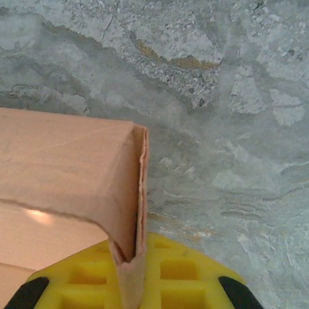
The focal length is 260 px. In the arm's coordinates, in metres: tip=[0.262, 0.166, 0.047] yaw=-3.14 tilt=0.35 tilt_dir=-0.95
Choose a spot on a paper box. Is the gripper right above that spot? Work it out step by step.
Paper box: pixel (50, 163)
Spot straight below the gripper: (146, 212)
Error right in the picture: about -0.022 m
Error up in the picture: about 0.034 m
Picture right, in the arm's axes = (cos(yaw), sin(yaw)) = (cos(-3.14), sin(-3.14)) = (-1.000, -0.002)
Picture up, in the arm's axes = (-sin(yaw), cos(yaw)) = (0.002, -1.000)
Move = error right * picture right + error up * picture up = -0.022 * (-1.000, -0.002) + 0.034 * (0.002, -1.000) = (0.022, -0.034) m
Goal = tip + move = (0.262, 0.166) + (0.022, -0.034) = (0.284, 0.132) m
Length of the move = sqrt(0.022^2 + (-0.034)^2) = 0.040 m
Lined up (within 0.02 m)? 0.040 >= 0.02, so no
